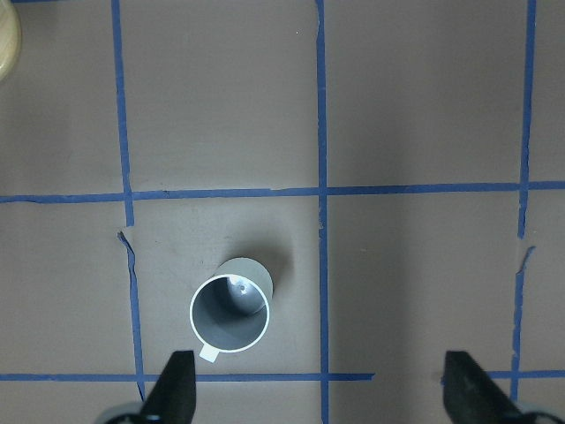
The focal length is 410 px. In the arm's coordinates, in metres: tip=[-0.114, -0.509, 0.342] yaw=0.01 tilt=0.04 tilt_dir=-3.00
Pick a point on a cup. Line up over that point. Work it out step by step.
Cup: at (230, 308)
Going straight down, the gripper lands at: (306, 228)
Offset right in the picture ≈ -0.095 m
Offset up in the picture ≈ -0.102 m
Picture right, in the arm's axes = (cos(yaw), sin(yaw)) = (cos(0.01), sin(0.01)) = (1.000, 0.010)
Picture up, in the arm's axes = (-sin(yaw), cos(yaw)) = (-0.010, 1.000)
Move = offset right × picture right + offset up × picture up = -0.095 × (1.000, 0.010) + (-0.102) × (-0.010, 1.000) = (-0.094, -0.103) m
Goal = tip + move = (-0.114, -0.509) + (-0.094, -0.103) = (-0.208, -0.612) m
Length of the move = √((-0.094)² + (-0.103)²) = 0.139 m
Already lined up (within 0.02 m)? 0.139 ≥ 0.02, so no
